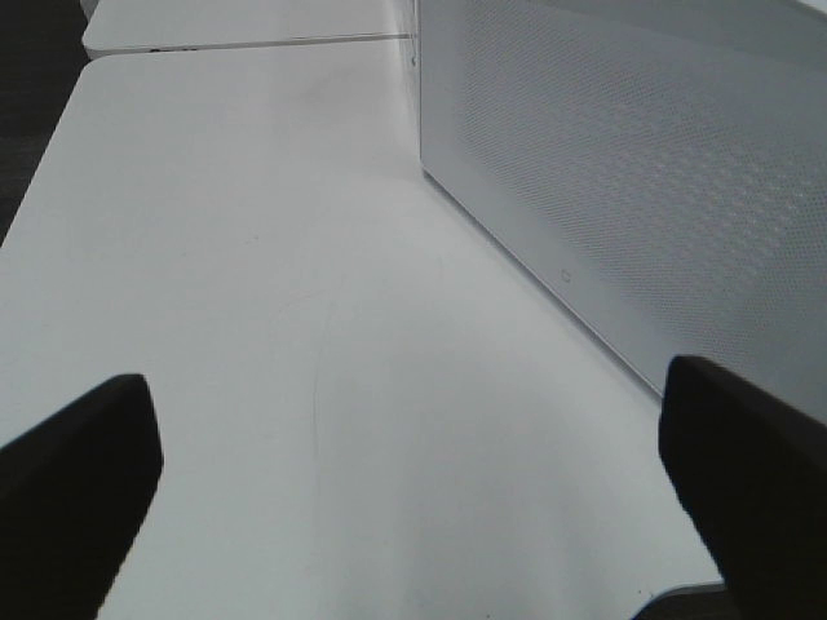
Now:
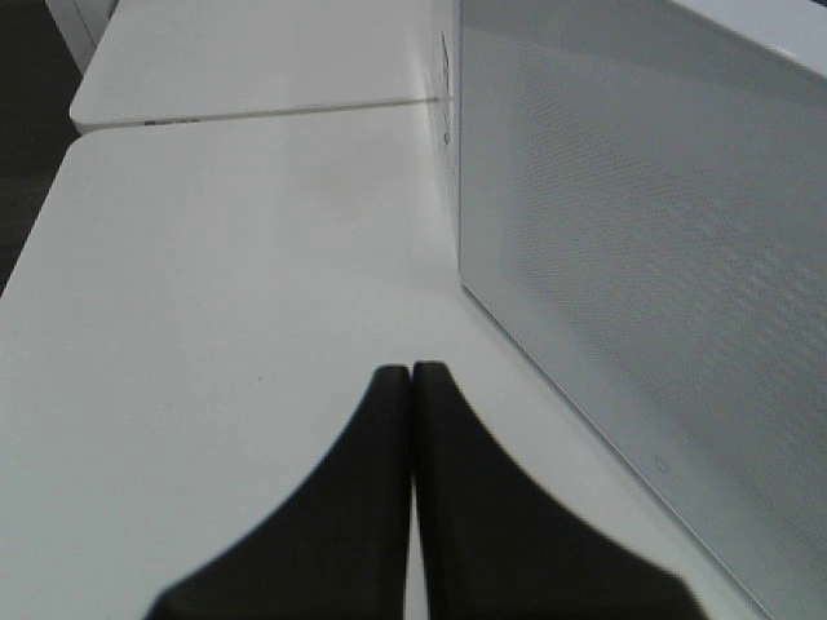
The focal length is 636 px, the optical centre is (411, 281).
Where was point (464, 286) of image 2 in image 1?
[424, 170]
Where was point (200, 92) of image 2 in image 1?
[198, 26]
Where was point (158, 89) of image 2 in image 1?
[160, 23]
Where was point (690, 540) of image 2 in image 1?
[586, 339]
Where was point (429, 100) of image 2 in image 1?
[401, 35]
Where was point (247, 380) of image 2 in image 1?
[244, 240]
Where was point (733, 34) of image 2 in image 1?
out of view
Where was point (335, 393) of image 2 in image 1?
[316, 248]
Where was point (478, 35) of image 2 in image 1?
out of view
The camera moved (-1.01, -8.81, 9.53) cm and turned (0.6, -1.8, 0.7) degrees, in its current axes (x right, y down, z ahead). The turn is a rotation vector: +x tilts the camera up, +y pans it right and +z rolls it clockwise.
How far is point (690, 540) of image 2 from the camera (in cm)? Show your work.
In image 1: (586, 339)
Lens distortion: small
Without the rotation = (586, 339) rotated by (-0.6, 1.8, -0.7) degrees = (609, 344)
Disparity in y = 344 − 540 = -196 px
Pixels from centre = 344 − 281 = 63 px
Depth = (focal length × move down − pixels from centre × move ahead) ÷ disparity = (636 × (-8.81) − 63 × 9.53) ÷ (-196) = (-5603.16 − 600.39) ÷ (-196) = -6203.55 ÷ (-196) = 31.7 cm
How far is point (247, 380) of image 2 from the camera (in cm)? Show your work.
In image 1: (244, 240)
Lens distortion: small
Without the rotation = (244, 240) rotated by (-0.6, 1.8, -0.7) degrees = (265, 249)
Disparity in y = 249 − 380 = -131 px
Pixels from centre = 249 − 281 = -32 px
Depth = (focal length × move down − pixels from centre × move ahead) ÷ disparity = (636 × (-8.81) − (-32) × 9.53) ÷ (-131) = (-5603.16 − (-304.96)) ÷ (-131) = -5298.2 ÷ (-131) = 40.4 cm
